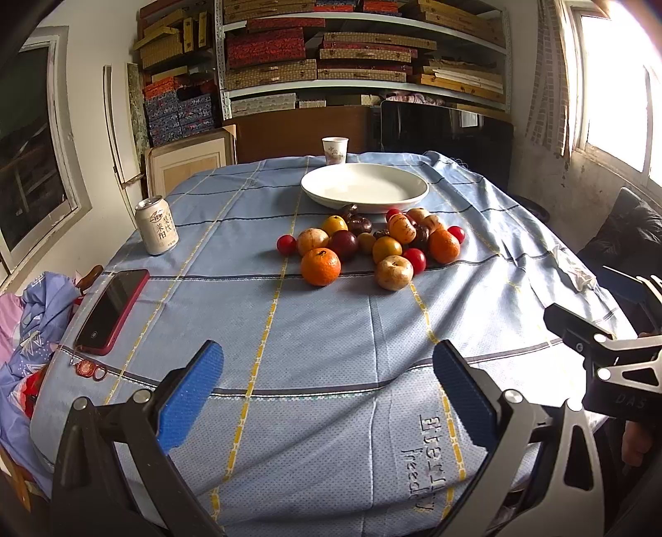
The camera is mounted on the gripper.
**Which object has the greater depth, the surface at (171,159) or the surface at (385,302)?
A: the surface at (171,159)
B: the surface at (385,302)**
A

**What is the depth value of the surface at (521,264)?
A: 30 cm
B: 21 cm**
A

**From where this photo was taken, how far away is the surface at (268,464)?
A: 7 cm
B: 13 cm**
B

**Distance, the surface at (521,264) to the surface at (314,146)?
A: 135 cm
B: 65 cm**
A

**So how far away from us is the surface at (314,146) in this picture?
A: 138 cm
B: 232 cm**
A

